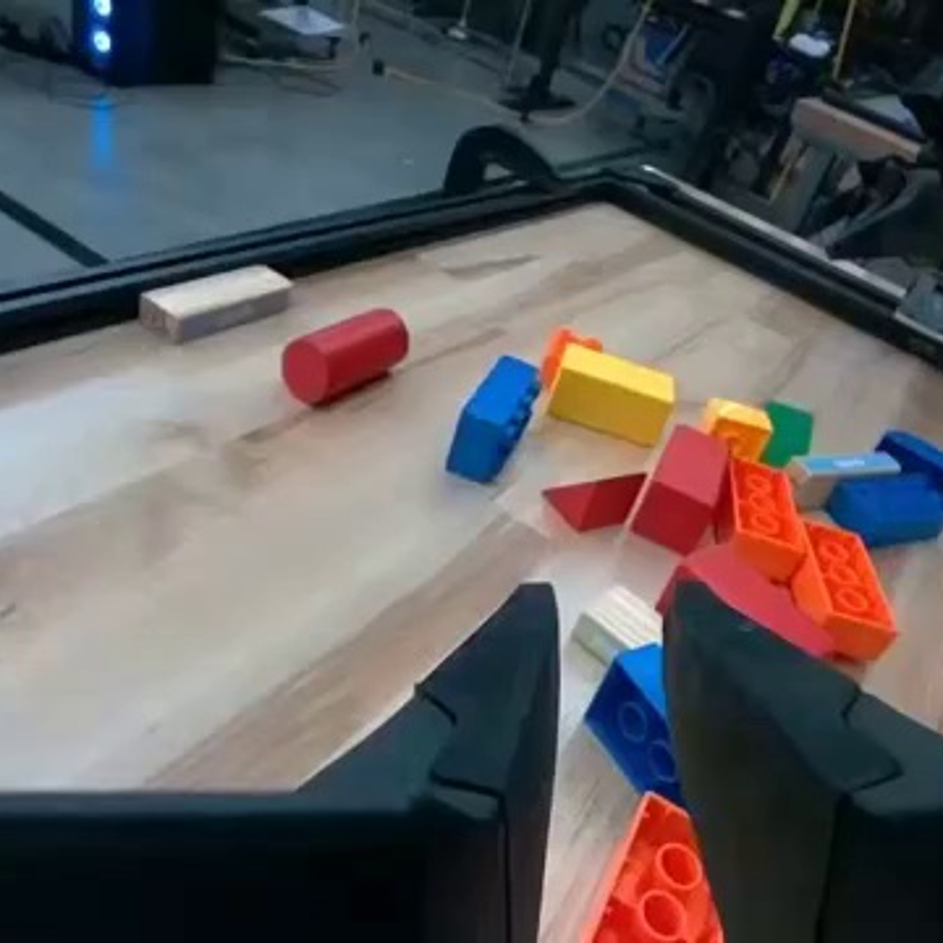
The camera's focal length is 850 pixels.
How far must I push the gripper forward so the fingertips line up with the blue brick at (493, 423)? Approx. 25.4 centimetres.
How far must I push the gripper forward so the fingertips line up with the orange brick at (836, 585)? Approx. 22.9 centimetres.
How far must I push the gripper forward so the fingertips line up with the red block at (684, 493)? Approx. 25.0 centimetres.
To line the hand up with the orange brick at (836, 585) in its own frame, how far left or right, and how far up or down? You'd move 12.2 centimetres right and 11.1 centimetres down.
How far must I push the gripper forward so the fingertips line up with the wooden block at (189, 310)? Approx. 30.0 centimetres.
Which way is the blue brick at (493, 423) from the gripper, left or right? Left, as far as I can tell.
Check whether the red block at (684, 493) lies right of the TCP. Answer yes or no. Yes.
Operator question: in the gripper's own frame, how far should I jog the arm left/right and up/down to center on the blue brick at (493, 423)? It's 2.5 centimetres left and 4.6 centimetres down in the gripper's frame.
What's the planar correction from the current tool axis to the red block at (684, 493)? To center the red block at (684, 493) on the tool axis, the gripper moves 5.8 centimetres right and 7.7 centimetres down.
